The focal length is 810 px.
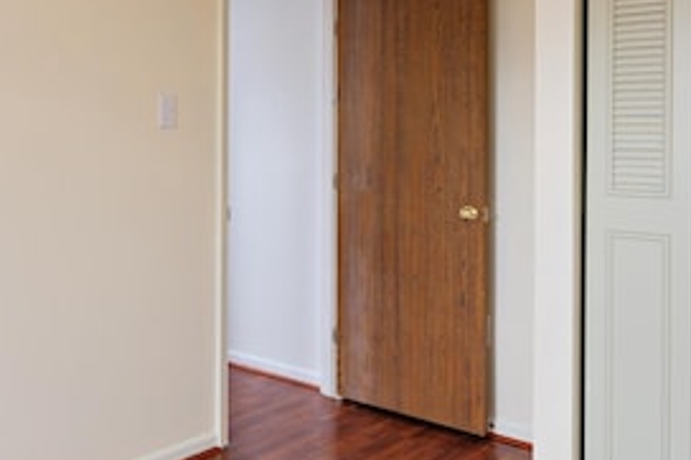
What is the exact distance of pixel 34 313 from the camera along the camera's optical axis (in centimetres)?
257

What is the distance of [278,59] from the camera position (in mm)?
4188

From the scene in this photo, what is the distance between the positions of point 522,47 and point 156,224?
5.50ft

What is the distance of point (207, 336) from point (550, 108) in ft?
5.19

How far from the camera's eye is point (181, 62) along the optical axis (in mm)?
3021

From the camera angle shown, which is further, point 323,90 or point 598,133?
point 323,90

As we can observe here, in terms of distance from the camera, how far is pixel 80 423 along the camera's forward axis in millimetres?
2755

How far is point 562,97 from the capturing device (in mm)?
2542

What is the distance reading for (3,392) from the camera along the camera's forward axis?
2503 mm

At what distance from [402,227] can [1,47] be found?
6.29 feet

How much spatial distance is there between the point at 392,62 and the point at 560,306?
151 cm

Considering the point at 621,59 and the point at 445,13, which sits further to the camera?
the point at 445,13

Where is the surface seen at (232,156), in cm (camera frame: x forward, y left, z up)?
(451, 65, 42)

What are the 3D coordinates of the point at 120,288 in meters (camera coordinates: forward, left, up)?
(2.87, 0.82, -0.21)

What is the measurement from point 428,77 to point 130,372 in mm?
1758

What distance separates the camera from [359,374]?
390cm

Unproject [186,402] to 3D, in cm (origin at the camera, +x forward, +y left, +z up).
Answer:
(316, 64, -68)

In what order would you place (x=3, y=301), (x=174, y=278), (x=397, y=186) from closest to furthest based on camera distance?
1. (x=3, y=301)
2. (x=174, y=278)
3. (x=397, y=186)

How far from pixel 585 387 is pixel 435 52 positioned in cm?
158

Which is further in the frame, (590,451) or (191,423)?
(191,423)

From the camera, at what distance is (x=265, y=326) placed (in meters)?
4.45

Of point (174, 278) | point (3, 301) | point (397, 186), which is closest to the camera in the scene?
point (3, 301)

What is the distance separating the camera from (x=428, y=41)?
11.6 ft
